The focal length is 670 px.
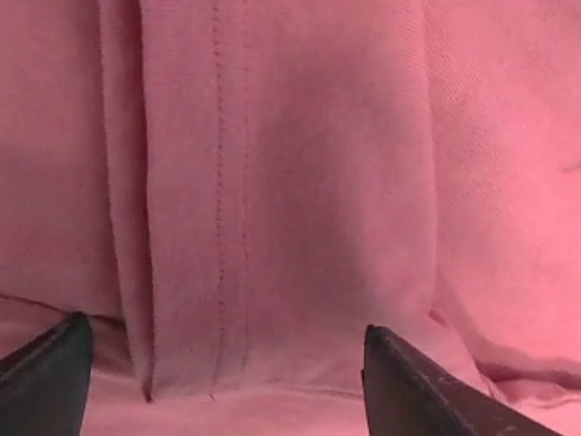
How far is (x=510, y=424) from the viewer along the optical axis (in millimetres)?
90

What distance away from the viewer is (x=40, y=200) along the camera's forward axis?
0.131 metres

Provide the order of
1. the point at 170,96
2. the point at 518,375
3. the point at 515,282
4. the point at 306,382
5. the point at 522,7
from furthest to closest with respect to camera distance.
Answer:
the point at 518,375 → the point at 515,282 → the point at 306,382 → the point at 522,7 → the point at 170,96

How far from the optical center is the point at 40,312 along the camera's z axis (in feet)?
0.472

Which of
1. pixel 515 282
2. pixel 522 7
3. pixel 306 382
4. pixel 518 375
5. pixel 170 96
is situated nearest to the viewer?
pixel 170 96

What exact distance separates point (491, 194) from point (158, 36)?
96 mm

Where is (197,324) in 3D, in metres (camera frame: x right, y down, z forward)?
(-0.021, 0.024, 0.149)

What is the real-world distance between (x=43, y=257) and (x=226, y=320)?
4.3 cm

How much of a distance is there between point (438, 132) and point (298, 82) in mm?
39

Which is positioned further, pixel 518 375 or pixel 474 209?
pixel 518 375

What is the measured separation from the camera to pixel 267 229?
0.495ft

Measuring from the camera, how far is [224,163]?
0.140 m

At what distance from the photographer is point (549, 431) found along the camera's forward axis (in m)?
0.087

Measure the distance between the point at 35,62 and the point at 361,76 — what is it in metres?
0.066

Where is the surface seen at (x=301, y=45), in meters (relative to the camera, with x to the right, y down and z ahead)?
(0.002, -0.034, 0.135)

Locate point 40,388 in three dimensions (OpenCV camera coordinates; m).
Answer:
(-0.043, 0.029, 0.111)

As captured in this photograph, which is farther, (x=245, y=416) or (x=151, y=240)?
(x=245, y=416)

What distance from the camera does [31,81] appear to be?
0.390ft

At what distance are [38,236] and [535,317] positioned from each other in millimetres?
152

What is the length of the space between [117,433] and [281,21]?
11.0 centimetres

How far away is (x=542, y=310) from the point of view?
210 millimetres

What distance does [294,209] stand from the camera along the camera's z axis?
15.1cm
